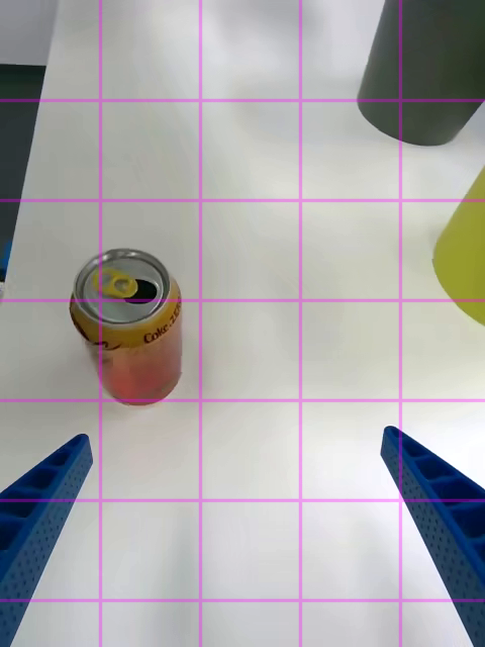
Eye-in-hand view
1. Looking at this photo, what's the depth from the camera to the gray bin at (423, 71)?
Roughly 480 millimetres
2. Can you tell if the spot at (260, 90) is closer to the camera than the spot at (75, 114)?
No
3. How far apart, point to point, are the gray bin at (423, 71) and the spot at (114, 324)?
Roughly 503 millimetres
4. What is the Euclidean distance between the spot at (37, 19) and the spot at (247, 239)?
Roughly 2016 millimetres
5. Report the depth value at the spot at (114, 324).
Roughly 217 millimetres
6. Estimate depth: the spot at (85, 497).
Roughly 278 millimetres
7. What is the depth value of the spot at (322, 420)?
Roughly 334 millimetres
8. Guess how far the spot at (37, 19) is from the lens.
Roughly 1728 millimetres
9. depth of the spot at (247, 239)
Roughly 427 millimetres
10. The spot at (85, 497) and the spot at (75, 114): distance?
Roughly 457 millimetres
